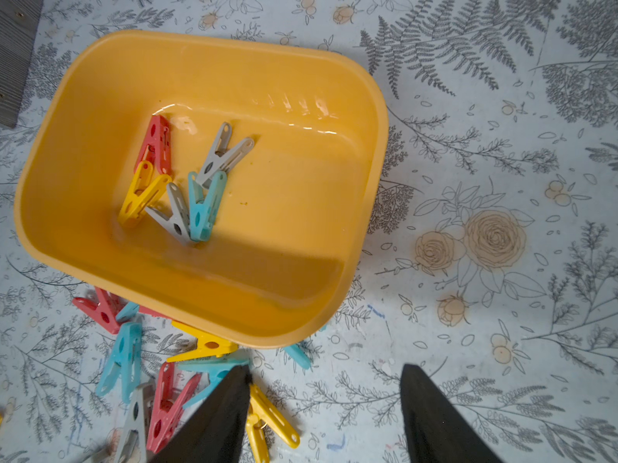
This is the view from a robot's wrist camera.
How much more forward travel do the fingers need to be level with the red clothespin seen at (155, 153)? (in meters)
About 0.177 m along the axis.
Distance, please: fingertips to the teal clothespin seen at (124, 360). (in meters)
approx 0.201 m
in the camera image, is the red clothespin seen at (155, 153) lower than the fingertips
No.
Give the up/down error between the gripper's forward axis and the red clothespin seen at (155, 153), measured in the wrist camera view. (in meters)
0.042 m up.
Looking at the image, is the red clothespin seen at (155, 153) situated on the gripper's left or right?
Confirmed: left.
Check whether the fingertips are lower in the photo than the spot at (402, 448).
No.
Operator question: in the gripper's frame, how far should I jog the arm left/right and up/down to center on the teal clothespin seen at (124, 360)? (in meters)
The gripper should go 0.161 m left and 0.091 m down.
